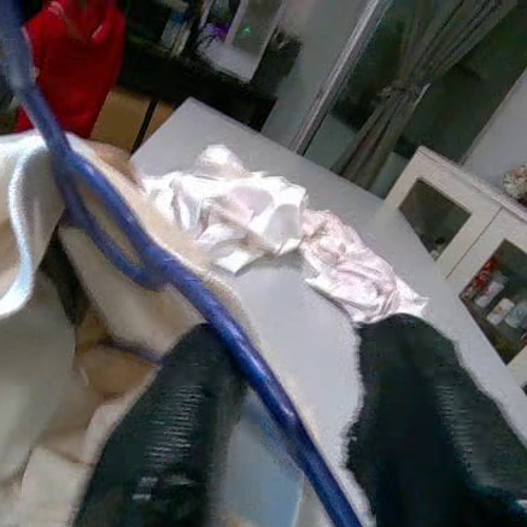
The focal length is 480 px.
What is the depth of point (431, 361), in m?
0.07
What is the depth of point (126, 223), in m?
0.11
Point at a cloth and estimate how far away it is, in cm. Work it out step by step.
Location: (242, 216)
Endpoints: (163, 176), (421, 311)
Size in the image = √((421 − 163)² + (311 − 176)²) = 291 px
Real size ≈ 44.3 cm
Distance from the camera = focal length × real size ÷ size in the image = 480 × 44.3 ÷ 291 = 73.1 cm
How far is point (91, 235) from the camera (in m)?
0.12
